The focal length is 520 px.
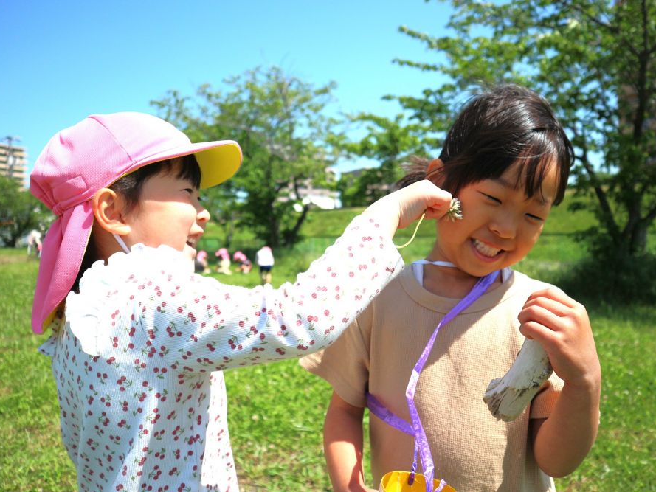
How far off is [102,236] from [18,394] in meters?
4.48

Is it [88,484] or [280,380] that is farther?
[280,380]

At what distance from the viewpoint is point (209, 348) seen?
1.00 metres

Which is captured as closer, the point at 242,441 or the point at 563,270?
the point at 242,441

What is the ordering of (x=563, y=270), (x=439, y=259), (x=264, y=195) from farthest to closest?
(x=264, y=195), (x=563, y=270), (x=439, y=259)

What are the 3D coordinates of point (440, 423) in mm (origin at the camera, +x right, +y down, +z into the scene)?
(291, 456, 1336)

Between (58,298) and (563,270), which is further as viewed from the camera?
(563,270)

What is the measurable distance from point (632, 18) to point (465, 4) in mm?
3607

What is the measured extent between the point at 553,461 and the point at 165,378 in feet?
2.97

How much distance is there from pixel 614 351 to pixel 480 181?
239 inches

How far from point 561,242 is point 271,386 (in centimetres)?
1789

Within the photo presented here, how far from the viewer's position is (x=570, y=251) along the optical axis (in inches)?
627

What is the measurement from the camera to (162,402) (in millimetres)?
1119

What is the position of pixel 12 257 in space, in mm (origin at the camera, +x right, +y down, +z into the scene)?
(-14827, 521, 24507)

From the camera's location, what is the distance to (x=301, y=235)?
23.2m

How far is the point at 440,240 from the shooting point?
1.45 m

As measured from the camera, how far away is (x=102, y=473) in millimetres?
1203

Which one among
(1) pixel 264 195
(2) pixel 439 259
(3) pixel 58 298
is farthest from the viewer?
(1) pixel 264 195

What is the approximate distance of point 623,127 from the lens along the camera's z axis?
944cm

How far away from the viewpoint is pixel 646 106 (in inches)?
360

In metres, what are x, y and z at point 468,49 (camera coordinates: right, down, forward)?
(3.30, -4.63, 12.21)

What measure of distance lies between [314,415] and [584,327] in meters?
3.68

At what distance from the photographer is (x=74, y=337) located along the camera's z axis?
1.22 m
